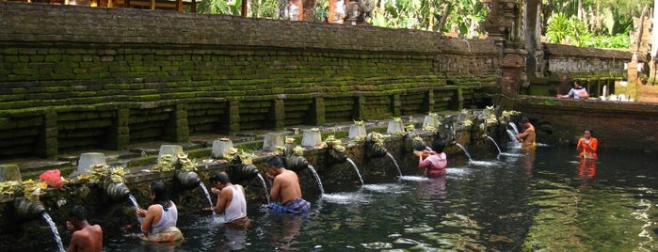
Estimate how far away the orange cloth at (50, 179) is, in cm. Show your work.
Edge pixels: (39, 179), (63, 179)
Actual size ≈ 29.6 cm
Size in the image = 63 − 39 = 24 px
Focal length ≈ 870 px
Distance from the camera = focal length × actual size ÷ size in the image = 870 × 29.6 ÷ 24 = 1073.0 cm
